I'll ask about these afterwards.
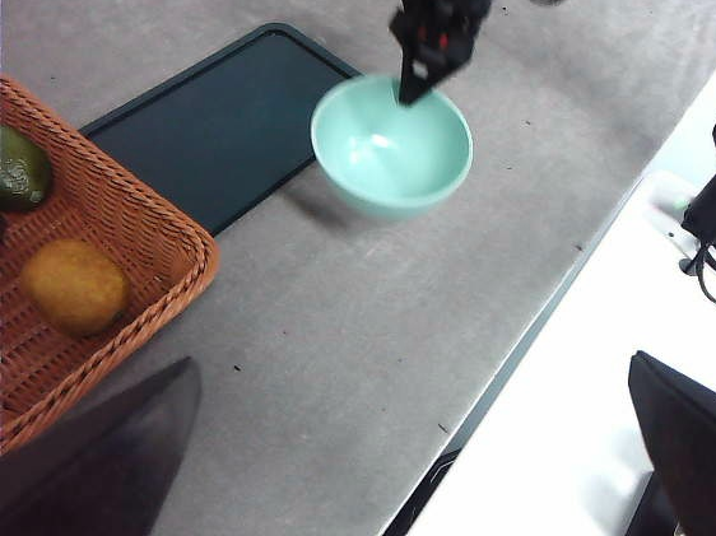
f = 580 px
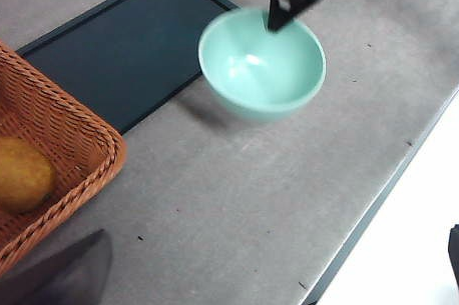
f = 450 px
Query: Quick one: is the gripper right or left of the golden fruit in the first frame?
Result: Right.
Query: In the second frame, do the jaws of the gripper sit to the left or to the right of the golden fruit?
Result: Right.
